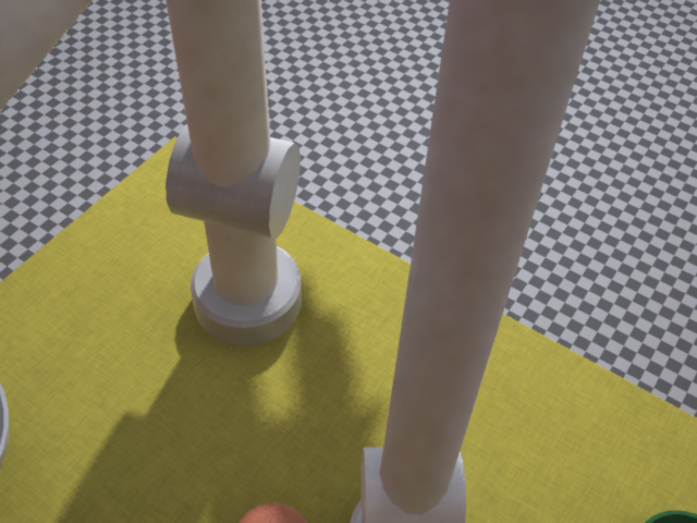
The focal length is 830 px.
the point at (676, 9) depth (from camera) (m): 2.242
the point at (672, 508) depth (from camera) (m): 0.628
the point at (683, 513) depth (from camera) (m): 0.607
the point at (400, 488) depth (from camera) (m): 0.476
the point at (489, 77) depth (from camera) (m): 0.244
